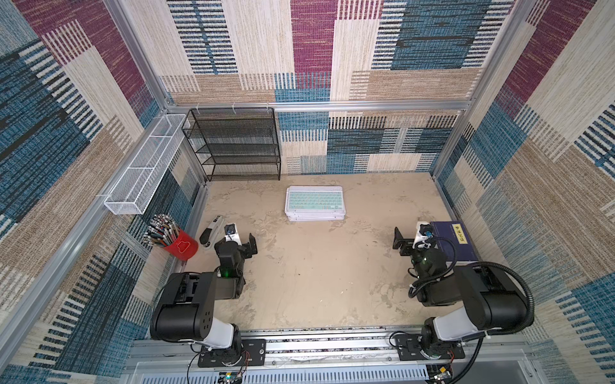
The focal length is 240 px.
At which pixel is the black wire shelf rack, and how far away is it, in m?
(229, 144), 1.120 m
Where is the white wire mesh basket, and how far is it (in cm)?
(133, 191), 72.1 cm
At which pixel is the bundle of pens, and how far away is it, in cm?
(163, 230), 83.3 cm
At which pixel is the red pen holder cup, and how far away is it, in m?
(184, 248), 0.898 m
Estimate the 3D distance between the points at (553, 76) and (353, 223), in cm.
75.2
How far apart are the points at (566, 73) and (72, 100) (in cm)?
122.5
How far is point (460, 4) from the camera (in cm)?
72.5
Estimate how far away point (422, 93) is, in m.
0.943
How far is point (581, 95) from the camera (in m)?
0.584
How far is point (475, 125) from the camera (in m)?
0.971
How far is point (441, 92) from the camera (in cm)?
94.2
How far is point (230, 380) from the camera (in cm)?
72.5
